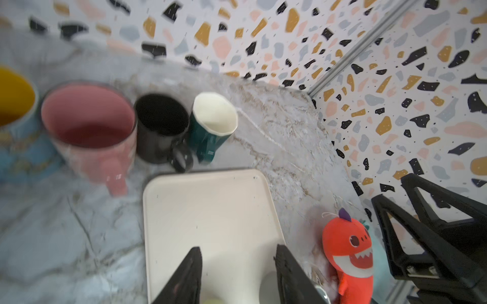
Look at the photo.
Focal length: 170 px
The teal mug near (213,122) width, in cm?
7.8 cm.
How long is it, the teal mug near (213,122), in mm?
124 mm.
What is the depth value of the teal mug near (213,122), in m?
0.348 m.
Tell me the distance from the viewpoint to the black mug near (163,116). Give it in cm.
31.0 cm.
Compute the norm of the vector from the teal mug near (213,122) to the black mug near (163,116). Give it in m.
0.094 m.
